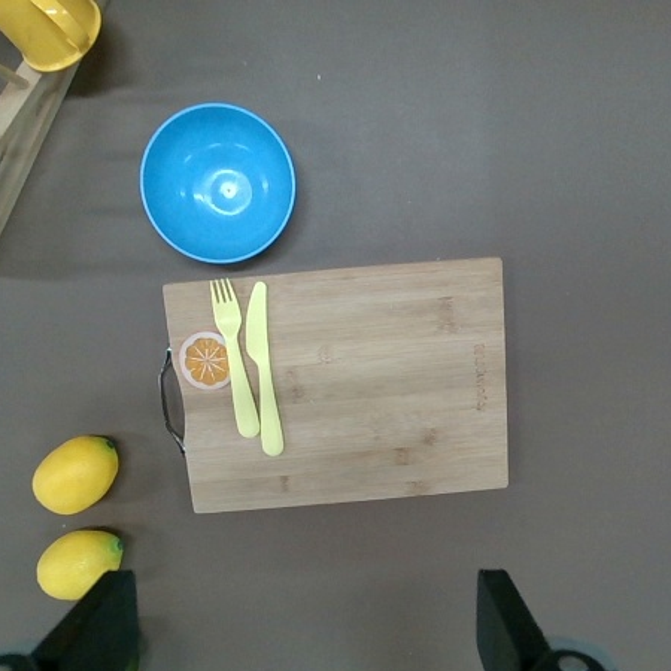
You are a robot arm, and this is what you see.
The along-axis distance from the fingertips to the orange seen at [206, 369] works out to 40.1 cm.
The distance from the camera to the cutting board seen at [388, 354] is 56.9 cm.
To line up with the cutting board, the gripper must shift right.
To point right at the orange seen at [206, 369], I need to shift 12.5 cm left and 2.3 cm up.
